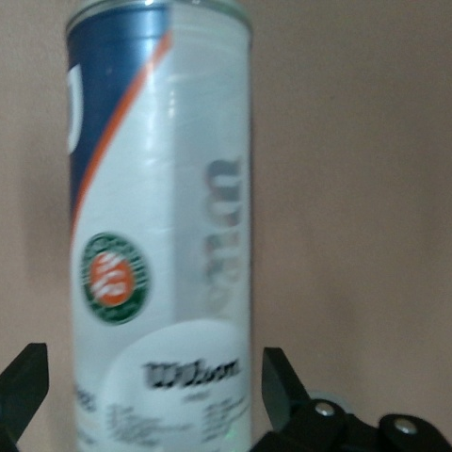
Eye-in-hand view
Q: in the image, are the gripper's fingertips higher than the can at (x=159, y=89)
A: no
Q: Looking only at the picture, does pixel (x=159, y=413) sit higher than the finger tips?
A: no
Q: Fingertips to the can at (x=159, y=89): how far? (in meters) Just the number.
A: 0.117
